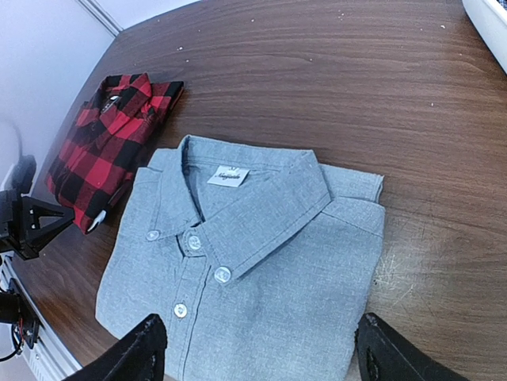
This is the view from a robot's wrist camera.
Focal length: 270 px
Does reaching the plaid cloth @ (92,171) mean moving the hand left or right? Format: JSON

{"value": "left"}

What's the left-right separation from the fingertips to the grey cloth @ (254,271)? (Unit: cm) Format: JSON Use signs: + is right.

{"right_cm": -0.4}

tcp to the plaid cloth @ (92,171) along the approach axis, how far
(Unit: cm) Format: JSON

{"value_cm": 24.0}

how far do the fingers have to go forward to get to the grey cloth @ (254,271)
(Unit: cm) Format: JSON

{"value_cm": 8.8}

